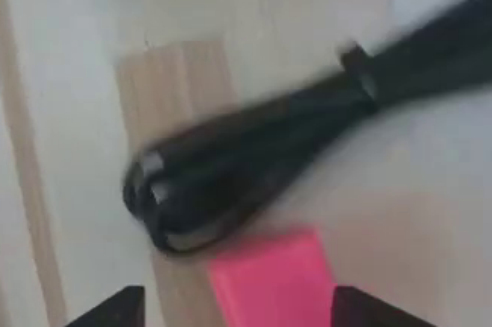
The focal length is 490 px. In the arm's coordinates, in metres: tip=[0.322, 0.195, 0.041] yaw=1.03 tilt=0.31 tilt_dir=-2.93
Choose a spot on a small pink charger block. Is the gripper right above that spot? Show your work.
Small pink charger block: at (271, 277)
Spot straight below the gripper: (251, 279)
Error right in the picture: about 0.005 m
Error up in the picture: about 0.001 m
Picture right, in the arm's axes = (cos(yaw), sin(yaw)) = (cos(1.03), sin(1.03)) = (0.515, 0.857)
Picture up, in the arm's axes = (-sin(yaw), cos(yaw)) = (-0.857, 0.515)
Move = error right * picture right + error up * picture up = 0.005 * (0.515, 0.857) + 0.001 * (-0.857, 0.515) = (0.002, 0.005) m
Target = tip + move = (0.322, 0.195) + (0.002, 0.005) = (0.324, 0.200) m
Length of the move = sqrt(0.002^2 + 0.005^2) = 0.005 m
Lined up (within 0.02 m)? 0.005 < 0.02, so yes
